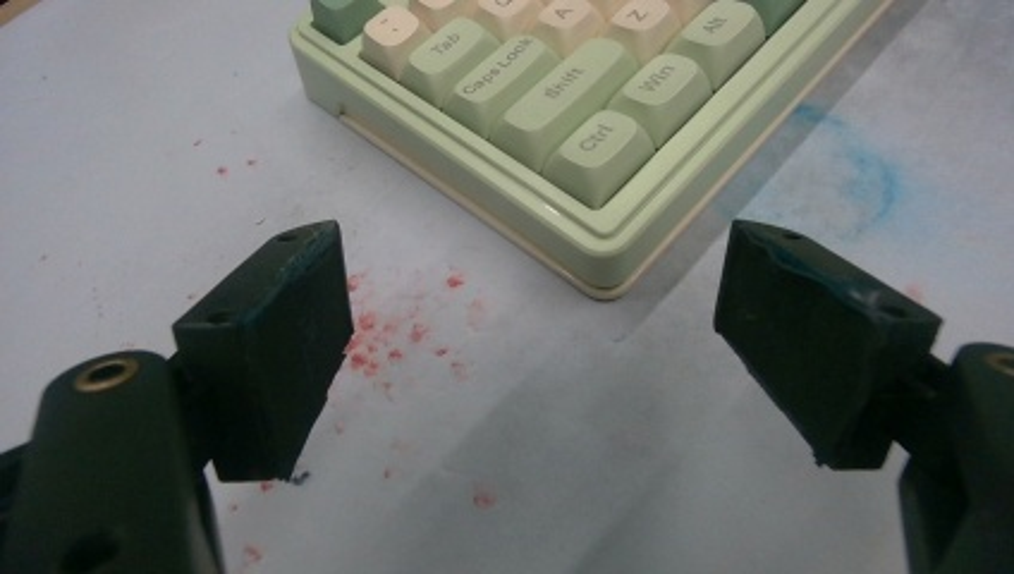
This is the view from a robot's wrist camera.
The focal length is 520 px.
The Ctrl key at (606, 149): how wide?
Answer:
2 centimetres
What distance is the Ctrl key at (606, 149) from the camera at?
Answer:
12 centimetres
